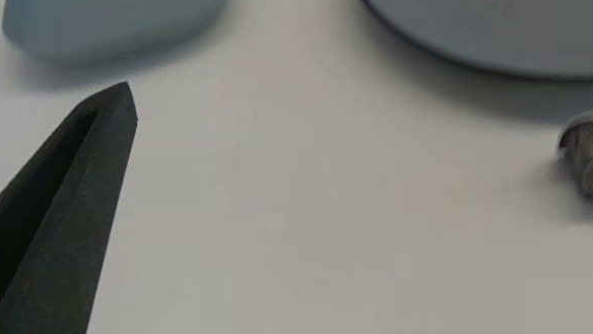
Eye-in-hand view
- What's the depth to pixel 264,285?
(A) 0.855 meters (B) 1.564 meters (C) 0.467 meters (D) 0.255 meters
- D
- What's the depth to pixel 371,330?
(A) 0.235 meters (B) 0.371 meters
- A
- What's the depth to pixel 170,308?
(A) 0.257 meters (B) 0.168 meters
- A
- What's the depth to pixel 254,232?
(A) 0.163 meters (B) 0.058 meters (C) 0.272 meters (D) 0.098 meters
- C
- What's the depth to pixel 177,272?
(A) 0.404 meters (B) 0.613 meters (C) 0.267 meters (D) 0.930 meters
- C
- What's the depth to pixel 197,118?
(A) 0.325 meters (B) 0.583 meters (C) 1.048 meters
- A
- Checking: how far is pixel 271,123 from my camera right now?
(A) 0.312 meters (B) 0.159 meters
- A
